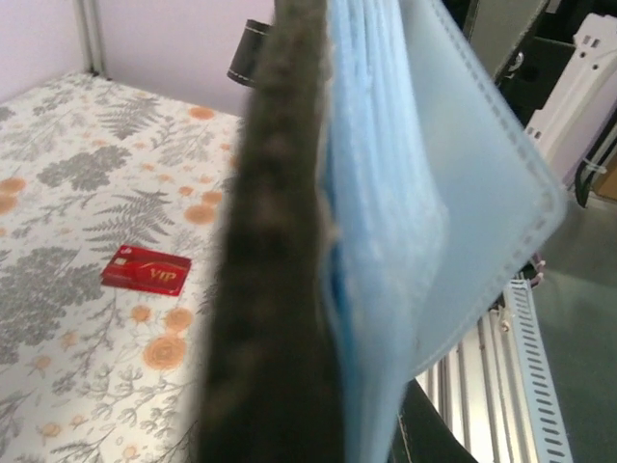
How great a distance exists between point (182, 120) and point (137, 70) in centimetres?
20.9

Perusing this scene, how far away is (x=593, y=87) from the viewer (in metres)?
0.41

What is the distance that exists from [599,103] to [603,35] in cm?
41.5

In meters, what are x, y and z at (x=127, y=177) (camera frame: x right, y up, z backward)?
(-0.259, 0.079, -0.627)

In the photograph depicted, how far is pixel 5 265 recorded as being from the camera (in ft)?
1.58

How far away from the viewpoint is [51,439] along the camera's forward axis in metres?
0.36

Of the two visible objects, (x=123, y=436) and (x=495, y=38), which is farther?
(x=123, y=436)

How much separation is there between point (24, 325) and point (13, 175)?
25.7 centimetres

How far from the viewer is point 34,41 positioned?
743 millimetres

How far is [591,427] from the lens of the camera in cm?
43.0

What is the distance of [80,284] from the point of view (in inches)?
18.82

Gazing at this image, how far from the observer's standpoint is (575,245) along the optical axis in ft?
2.22

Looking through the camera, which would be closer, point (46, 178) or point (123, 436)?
point (123, 436)

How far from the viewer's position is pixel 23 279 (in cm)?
47.1

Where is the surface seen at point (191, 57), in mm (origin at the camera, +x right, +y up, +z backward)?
(-227, 341, -836)

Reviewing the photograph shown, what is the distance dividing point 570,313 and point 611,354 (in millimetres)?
71

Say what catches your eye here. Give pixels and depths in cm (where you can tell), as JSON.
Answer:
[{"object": "red card", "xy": [146, 269], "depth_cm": 50.5}, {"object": "card holder", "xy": [400, 174]}]

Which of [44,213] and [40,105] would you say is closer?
[44,213]
